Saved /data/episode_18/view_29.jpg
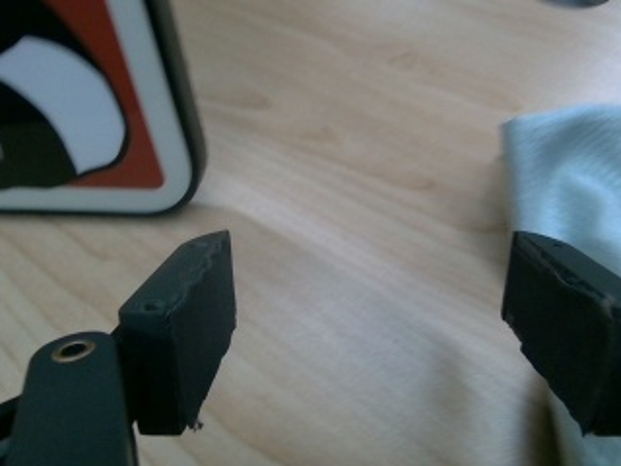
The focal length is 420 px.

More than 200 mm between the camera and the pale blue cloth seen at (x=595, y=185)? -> No.
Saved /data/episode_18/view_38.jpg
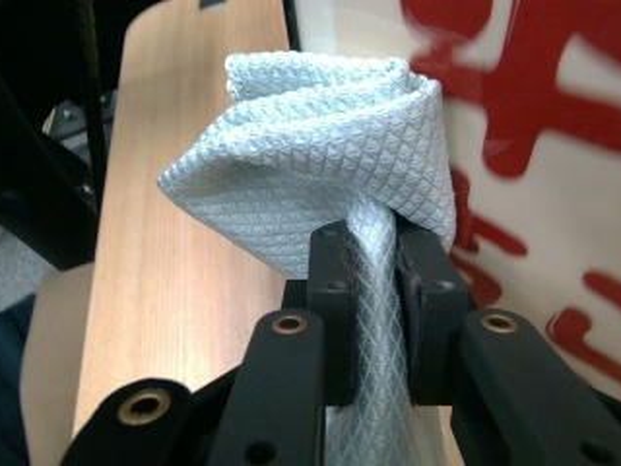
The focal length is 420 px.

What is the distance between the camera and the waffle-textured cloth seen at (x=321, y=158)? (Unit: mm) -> I'd say 87 mm.
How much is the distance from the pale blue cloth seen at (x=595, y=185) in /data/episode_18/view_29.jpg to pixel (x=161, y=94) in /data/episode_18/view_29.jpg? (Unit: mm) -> Roughly 139 mm.
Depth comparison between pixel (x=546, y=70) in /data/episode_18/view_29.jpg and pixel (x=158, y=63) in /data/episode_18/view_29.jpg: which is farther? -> Pixel (x=546, y=70) in /data/episode_18/view_29.jpg is farther.
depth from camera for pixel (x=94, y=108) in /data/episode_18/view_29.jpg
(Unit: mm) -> I'd estimate 141 mm.
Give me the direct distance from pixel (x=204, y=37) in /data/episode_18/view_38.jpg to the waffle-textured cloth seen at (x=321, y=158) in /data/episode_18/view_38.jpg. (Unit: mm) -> My estimate is 233 mm.
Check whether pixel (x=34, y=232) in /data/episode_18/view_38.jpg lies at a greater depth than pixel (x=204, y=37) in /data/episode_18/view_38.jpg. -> Yes.
